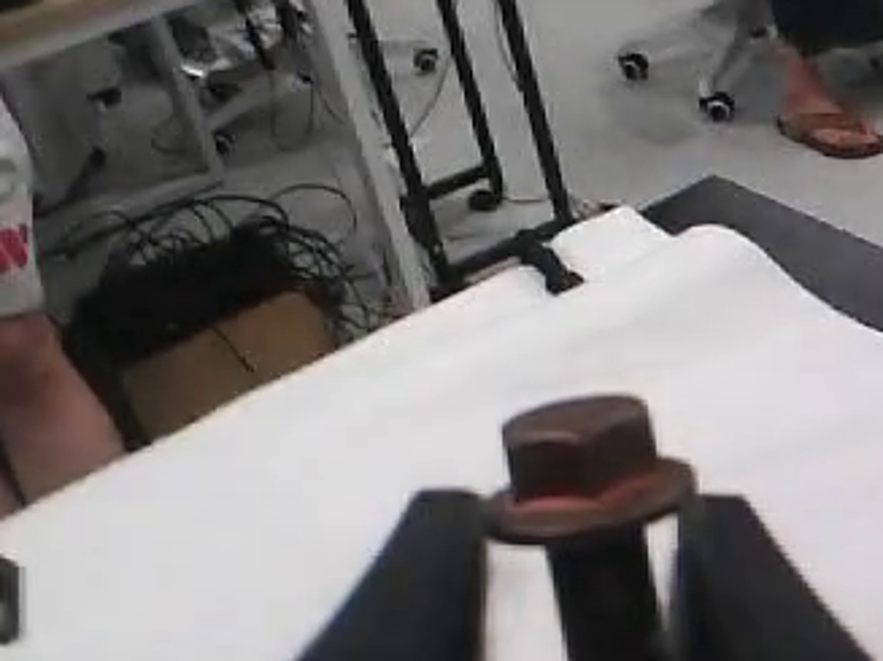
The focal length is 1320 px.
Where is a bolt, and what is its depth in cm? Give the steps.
Position in the image: (587, 446)
Opposite edges: (507, 461), (651, 437)
Apparent size = √((651 - 507)² + (461 - 437)²) = 146 px
True size ≈ 1.3 cm
Depth = focal length · true size / apparent size = 1320 · 1.3 / 146 = 11.8 cm
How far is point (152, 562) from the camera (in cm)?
65.7
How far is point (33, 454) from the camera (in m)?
1.539
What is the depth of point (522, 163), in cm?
276.6
